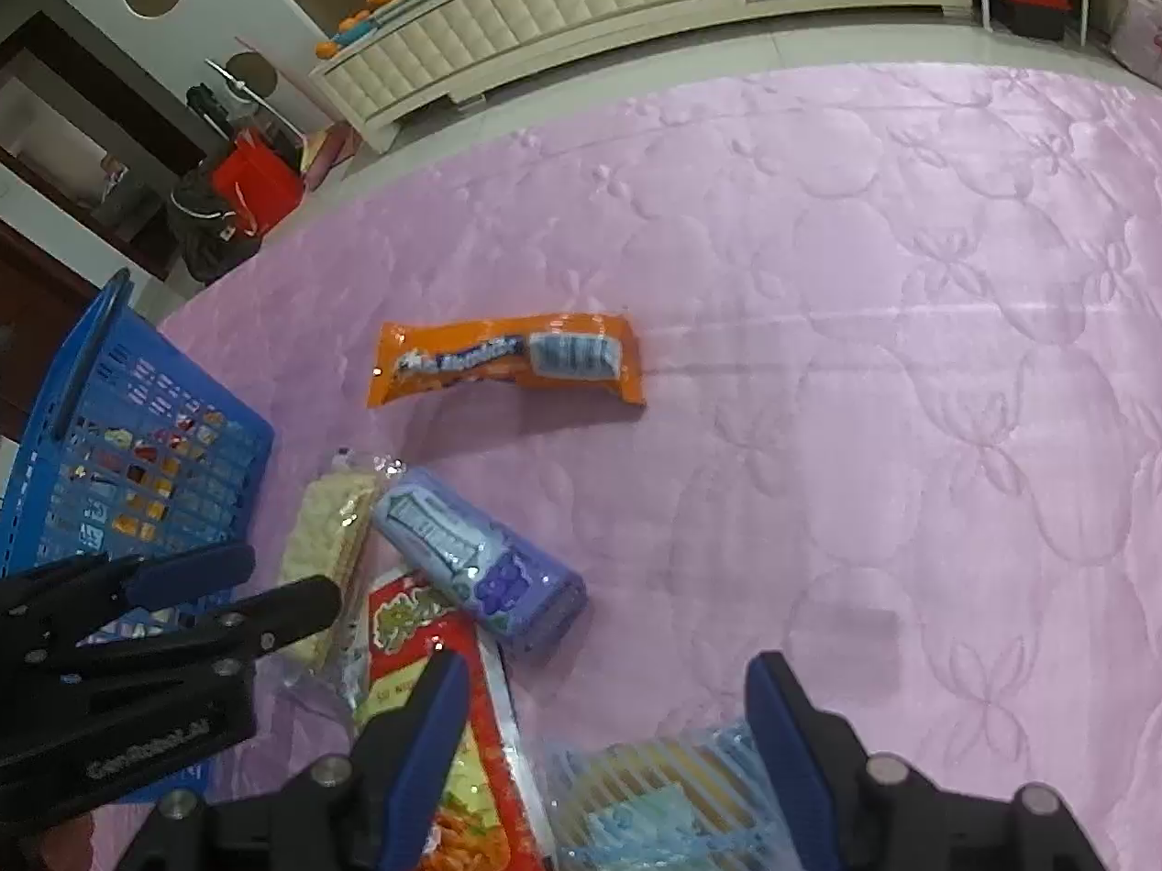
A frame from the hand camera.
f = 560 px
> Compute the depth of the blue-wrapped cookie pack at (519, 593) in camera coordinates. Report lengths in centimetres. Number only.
15.0
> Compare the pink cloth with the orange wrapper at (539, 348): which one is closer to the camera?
pink cloth
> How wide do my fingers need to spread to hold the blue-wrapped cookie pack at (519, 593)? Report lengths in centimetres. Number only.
2.7
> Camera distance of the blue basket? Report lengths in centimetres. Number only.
17.9
